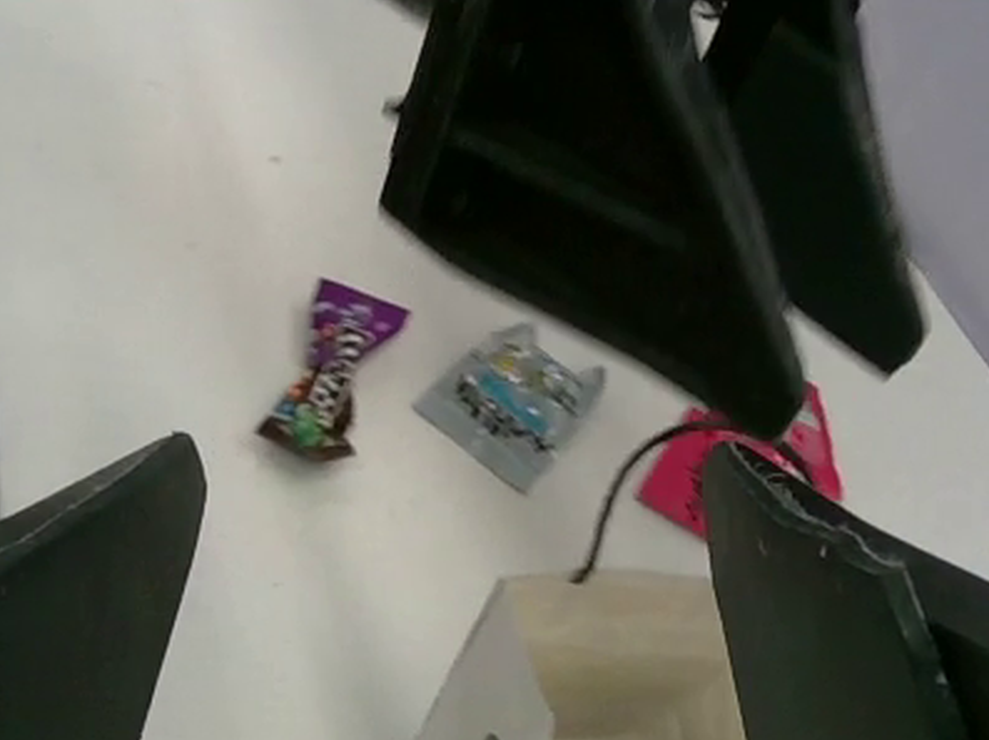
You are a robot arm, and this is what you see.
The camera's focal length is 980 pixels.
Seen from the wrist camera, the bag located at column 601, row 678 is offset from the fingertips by 5.5 cm right.
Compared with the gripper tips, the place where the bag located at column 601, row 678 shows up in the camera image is lower.
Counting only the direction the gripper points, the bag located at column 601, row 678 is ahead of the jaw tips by 8.4 cm.
